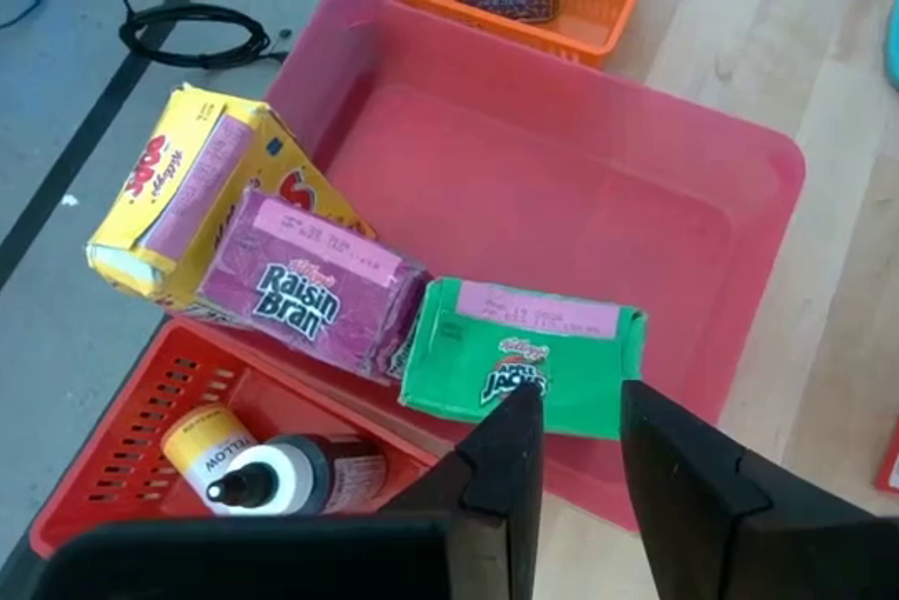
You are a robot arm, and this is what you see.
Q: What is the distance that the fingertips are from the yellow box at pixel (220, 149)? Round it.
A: About 6 inches.
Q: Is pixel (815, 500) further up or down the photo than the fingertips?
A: Down.
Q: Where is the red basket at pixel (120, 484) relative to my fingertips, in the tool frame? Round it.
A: Left 8 inches, down 4 inches, forward 4 inches.
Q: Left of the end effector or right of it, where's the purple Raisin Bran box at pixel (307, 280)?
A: Left.
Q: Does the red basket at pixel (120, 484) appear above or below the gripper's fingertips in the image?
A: Below.
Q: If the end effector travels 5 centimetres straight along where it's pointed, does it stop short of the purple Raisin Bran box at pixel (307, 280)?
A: Yep.
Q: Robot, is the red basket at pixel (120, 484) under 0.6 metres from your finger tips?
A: Yep.
